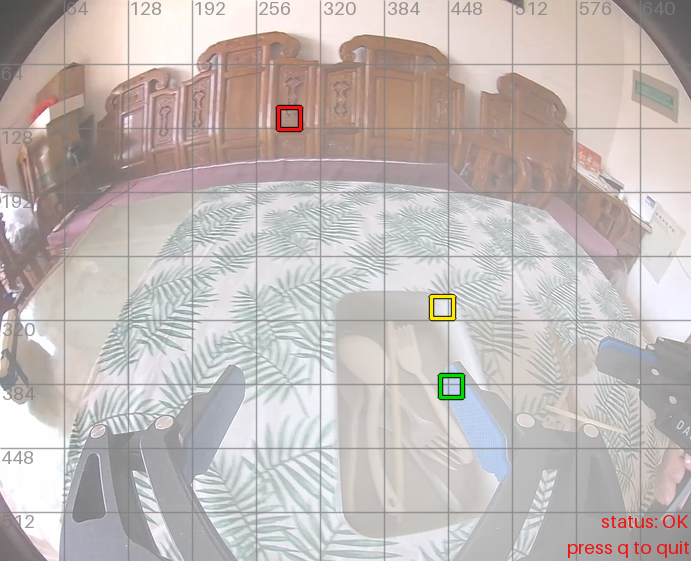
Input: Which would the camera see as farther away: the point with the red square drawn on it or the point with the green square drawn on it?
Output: the point with the red square drawn on it
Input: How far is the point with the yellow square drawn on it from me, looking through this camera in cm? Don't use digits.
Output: twenty-six centimetres
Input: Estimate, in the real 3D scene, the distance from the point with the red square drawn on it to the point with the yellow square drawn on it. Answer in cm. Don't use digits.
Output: one hundred sixteen centimetres
